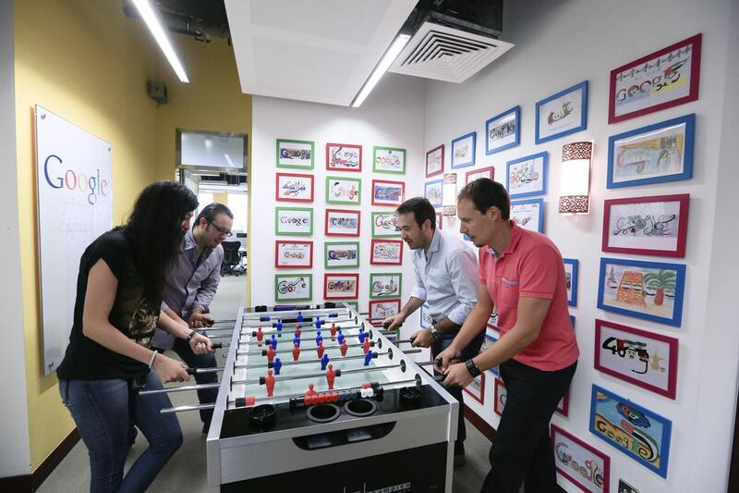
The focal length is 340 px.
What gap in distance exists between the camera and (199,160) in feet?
13.7

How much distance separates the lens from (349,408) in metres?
1.23

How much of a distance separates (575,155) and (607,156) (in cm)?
15

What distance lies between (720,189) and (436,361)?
4.70 ft

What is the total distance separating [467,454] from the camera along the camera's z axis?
2500mm

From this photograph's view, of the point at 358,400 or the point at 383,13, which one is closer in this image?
the point at 358,400

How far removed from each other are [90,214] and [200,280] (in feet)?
3.26

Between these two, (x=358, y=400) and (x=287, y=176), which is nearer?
(x=358, y=400)

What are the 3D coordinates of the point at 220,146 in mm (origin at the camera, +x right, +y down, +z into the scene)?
(-1892, -1266, 4277)

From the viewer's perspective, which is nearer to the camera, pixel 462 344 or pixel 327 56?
pixel 462 344

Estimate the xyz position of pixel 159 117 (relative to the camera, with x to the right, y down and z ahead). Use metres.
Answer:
(-2.47, -1.52, 3.96)

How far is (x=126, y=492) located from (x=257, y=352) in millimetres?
768

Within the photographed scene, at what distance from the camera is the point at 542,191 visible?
2207 millimetres

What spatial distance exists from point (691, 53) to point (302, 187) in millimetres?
2987

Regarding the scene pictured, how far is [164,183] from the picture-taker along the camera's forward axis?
1425 millimetres

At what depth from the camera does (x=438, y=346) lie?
2412mm

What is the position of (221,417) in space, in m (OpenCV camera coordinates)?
(-0.49, 0.57, 1.12)

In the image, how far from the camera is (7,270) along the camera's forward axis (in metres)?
1.89

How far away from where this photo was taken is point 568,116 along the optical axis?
2.01 meters

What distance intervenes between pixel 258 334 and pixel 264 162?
2037 mm

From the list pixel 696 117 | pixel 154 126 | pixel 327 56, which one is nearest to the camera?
pixel 696 117

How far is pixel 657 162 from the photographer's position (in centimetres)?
154

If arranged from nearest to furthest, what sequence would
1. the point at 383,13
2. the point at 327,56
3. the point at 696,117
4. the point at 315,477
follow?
the point at 315,477 → the point at 696,117 → the point at 383,13 → the point at 327,56
